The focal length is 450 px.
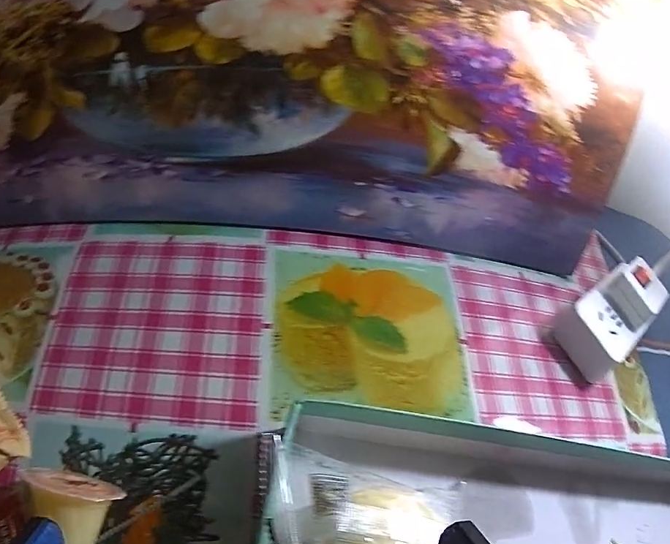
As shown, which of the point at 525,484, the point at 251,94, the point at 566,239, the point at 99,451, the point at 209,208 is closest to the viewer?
the point at 99,451

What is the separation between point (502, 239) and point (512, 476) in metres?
0.161

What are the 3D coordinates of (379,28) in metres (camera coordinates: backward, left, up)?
(-0.224, -0.030, 0.137)

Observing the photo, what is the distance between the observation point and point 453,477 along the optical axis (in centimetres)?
20.6

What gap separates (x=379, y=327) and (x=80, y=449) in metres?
0.176

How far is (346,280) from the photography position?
0.277 meters

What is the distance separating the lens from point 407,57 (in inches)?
9.23

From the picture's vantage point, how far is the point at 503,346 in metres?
0.269

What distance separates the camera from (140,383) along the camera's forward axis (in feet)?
0.687

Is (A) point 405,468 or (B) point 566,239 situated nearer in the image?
(A) point 405,468

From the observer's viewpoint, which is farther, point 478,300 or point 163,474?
point 478,300

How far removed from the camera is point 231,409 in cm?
21.0

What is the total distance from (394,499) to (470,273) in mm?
185

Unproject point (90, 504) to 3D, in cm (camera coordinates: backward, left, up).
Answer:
(-13.8, 9.4, -8.8)

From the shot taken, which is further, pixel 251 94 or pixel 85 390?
pixel 251 94

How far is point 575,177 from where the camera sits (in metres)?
0.278

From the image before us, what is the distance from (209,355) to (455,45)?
8.83 inches

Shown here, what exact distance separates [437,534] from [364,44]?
0.787 feet

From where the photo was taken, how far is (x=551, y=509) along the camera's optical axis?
0.204m

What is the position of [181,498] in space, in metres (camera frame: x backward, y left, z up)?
(-0.177, 0.069, -0.102)

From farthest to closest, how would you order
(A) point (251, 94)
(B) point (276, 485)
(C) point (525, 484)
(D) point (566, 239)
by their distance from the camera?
(D) point (566, 239), (A) point (251, 94), (C) point (525, 484), (B) point (276, 485)

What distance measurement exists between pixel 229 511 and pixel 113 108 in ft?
0.765

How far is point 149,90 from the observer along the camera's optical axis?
231mm
